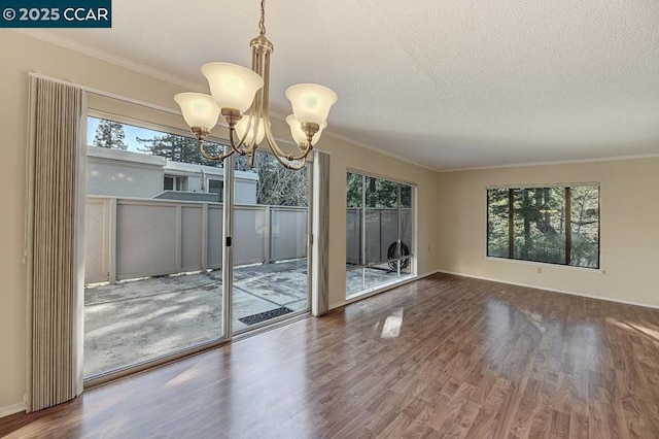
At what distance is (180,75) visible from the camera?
7.99 feet

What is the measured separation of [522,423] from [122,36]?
12.2 feet

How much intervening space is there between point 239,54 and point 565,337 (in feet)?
14.4

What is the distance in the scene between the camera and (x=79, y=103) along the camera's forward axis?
2.01 metres

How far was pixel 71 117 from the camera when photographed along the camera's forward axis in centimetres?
198

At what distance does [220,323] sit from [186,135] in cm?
195

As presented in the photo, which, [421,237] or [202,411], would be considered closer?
[202,411]

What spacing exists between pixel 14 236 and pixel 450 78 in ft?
10.9

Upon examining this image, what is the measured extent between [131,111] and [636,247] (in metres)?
7.19

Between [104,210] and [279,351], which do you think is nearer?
[104,210]

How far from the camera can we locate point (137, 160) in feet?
8.00

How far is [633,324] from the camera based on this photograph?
12.3ft

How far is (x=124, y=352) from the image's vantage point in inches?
98.7

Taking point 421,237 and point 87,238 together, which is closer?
point 87,238

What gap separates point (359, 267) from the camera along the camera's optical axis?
4.80m

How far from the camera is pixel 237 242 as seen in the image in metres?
3.10

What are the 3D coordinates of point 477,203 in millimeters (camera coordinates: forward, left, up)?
(6309, -3282, 354)

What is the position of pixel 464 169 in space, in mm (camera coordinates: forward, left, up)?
(6457, -3078, 1135)

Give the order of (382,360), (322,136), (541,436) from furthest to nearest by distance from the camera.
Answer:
(322,136) → (382,360) → (541,436)

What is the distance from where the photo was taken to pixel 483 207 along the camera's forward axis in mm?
6223

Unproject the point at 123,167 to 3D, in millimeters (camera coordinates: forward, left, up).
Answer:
(2352, 1709, 431)

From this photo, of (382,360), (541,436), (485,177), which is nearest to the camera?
(541,436)

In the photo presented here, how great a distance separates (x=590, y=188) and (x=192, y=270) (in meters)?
6.61
